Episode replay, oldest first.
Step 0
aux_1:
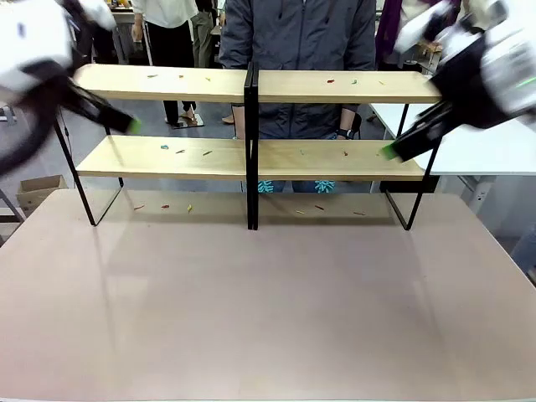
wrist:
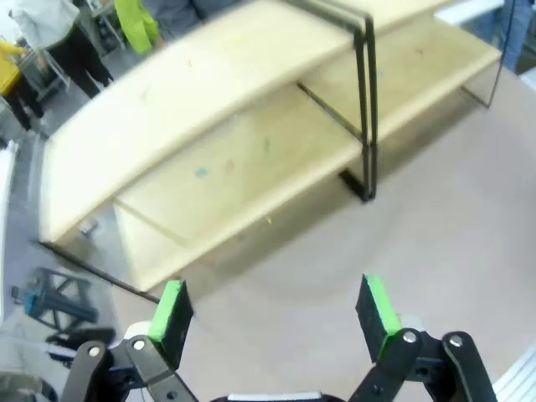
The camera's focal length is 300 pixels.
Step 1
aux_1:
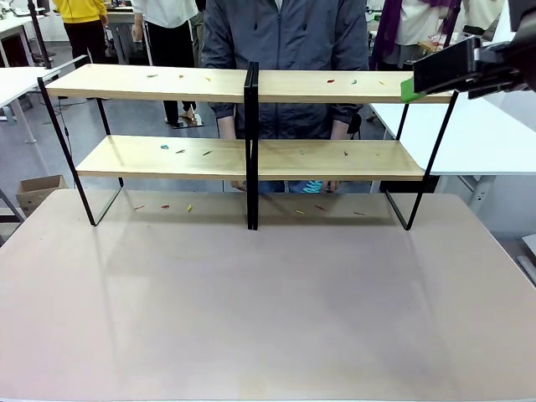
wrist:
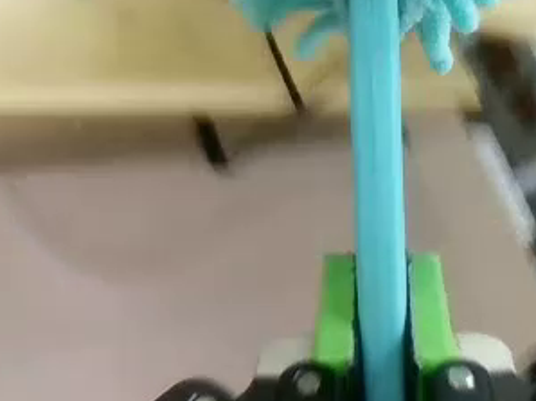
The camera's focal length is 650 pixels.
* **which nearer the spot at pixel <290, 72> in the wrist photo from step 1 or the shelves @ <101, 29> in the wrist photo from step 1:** the shelves @ <101, 29> in the wrist photo from step 1
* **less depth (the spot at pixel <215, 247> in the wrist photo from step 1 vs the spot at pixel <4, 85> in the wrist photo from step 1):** the spot at pixel <4, 85> in the wrist photo from step 1
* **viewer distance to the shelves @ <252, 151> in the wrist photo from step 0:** 48 cm
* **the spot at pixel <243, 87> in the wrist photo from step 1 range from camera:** 66 cm
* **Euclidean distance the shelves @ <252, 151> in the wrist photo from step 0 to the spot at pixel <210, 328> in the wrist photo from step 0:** 33 cm
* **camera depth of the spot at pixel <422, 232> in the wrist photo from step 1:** 99 cm
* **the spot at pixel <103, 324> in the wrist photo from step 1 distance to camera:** 63 cm
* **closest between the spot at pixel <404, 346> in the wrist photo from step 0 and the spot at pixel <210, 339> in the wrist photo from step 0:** the spot at pixel <404, 346> in the wrist photo from step 0
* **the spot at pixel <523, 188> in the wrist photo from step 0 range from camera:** 46 cm
